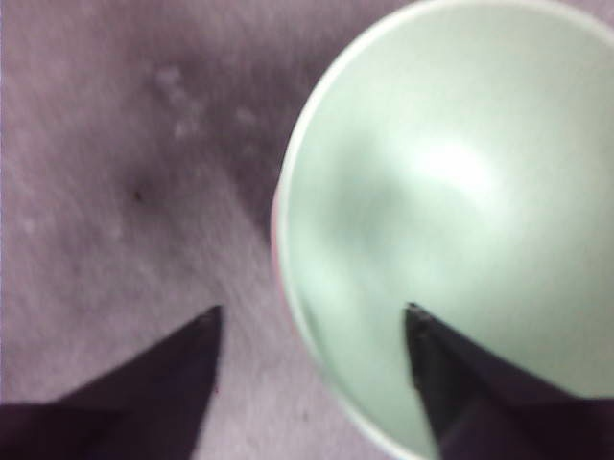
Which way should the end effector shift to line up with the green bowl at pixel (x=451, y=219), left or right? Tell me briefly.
It's right for the green bowl at pixel (x=451, y=219).

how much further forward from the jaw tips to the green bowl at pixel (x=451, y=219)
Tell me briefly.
Approx. 10.5 cm.

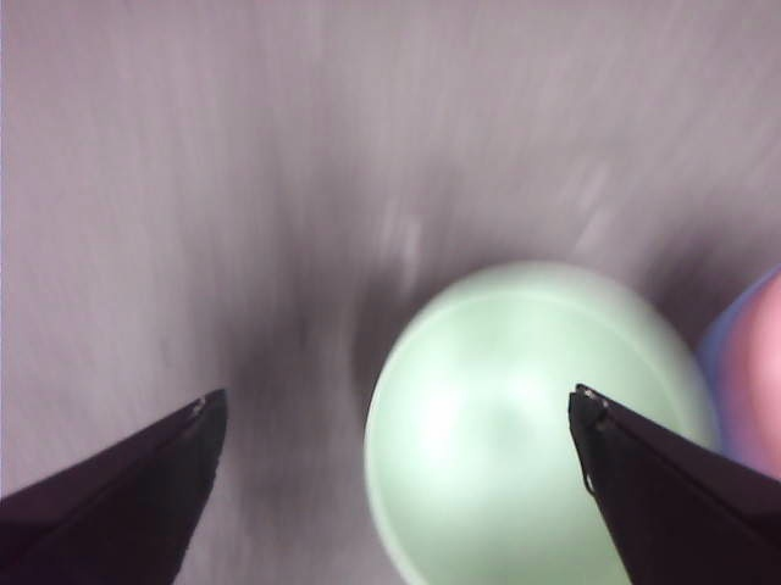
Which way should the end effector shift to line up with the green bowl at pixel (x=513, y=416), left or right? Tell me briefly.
It's right for the green bowl at pixel (x=513, y=416).

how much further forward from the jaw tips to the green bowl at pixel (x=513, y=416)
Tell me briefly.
Approx. 14.6 cm.

